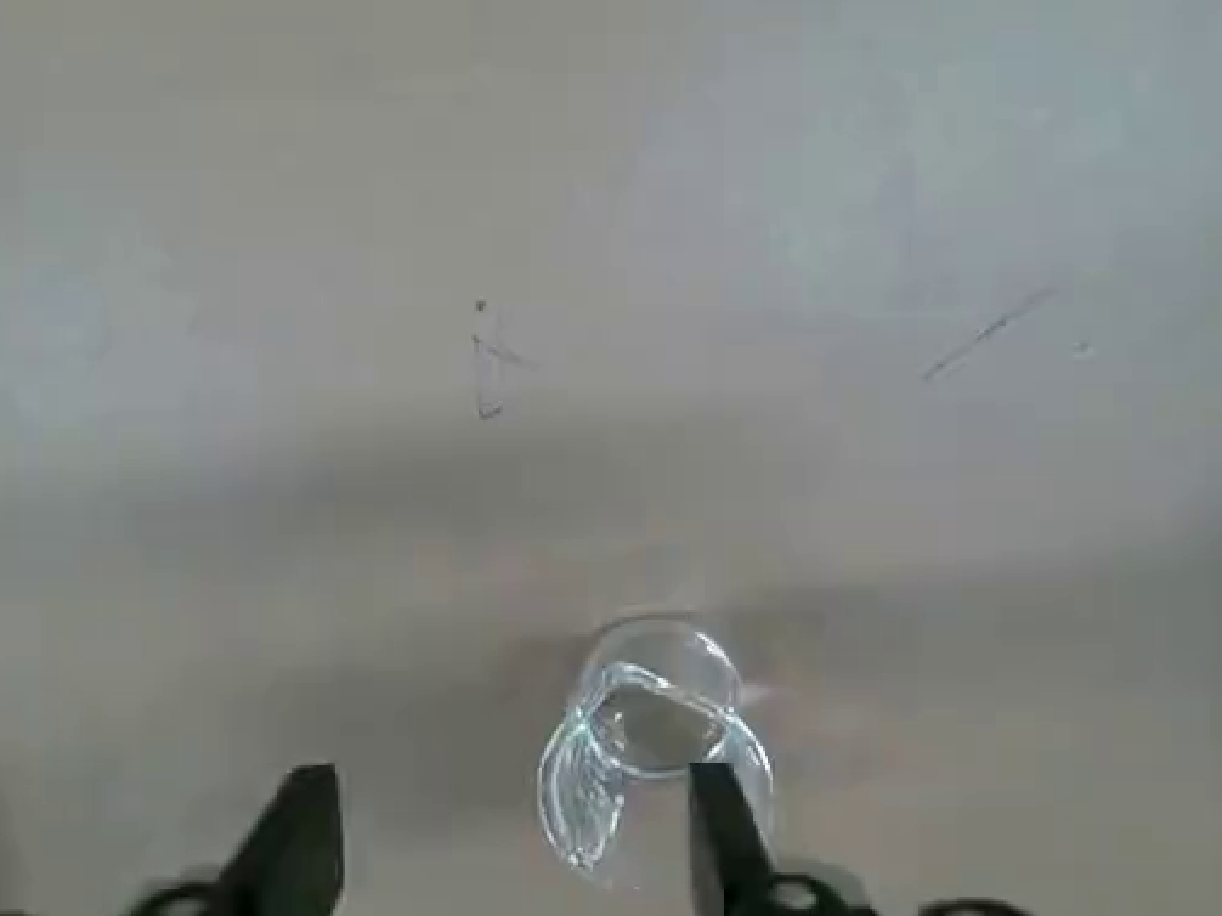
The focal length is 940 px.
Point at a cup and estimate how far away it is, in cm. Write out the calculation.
Position in the image: (642, 747)
Edge pixels: (545, 751), (764, 751)
Span in the image = 764 - 545 = 219 px
Actual span ~ 5.9 cm
Depth = focal length * actual span / span in the image = 940 * 5.9 / 219 = 25.3 cm
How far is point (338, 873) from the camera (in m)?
0.144
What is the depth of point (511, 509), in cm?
25.1
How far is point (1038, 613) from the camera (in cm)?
24.0
